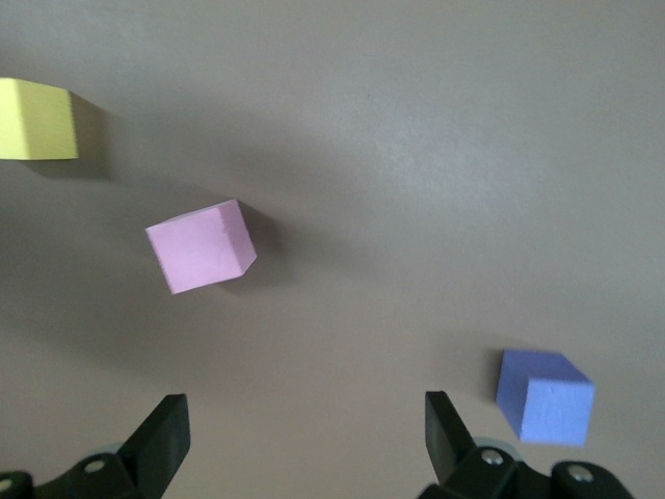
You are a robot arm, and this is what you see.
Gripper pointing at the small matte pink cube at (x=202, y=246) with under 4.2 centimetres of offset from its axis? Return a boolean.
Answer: false
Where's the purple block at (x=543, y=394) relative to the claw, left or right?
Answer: right
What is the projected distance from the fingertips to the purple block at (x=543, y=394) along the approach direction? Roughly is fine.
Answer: 17 centimetres
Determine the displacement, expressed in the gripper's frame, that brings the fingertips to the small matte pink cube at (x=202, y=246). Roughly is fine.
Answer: left: 9 centimetres; up: 4 centimetres; forward: 16 centimetres
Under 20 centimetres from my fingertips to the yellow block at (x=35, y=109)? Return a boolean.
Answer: false
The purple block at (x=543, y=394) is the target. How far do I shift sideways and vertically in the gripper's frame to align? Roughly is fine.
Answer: right: 19 centimetres; down: 9 centimetres
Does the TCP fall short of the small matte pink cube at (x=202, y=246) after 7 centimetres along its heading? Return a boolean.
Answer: true
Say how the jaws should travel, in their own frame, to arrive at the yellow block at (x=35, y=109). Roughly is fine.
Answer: left: 23 centimetres; up: 15 centimetres; forward: 18 centimetres
